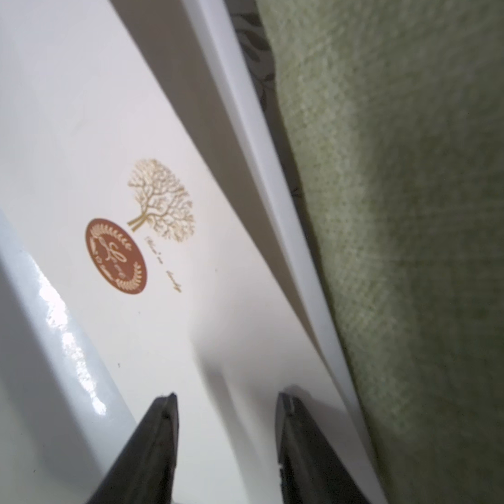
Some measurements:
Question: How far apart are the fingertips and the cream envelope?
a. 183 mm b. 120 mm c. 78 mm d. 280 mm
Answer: b

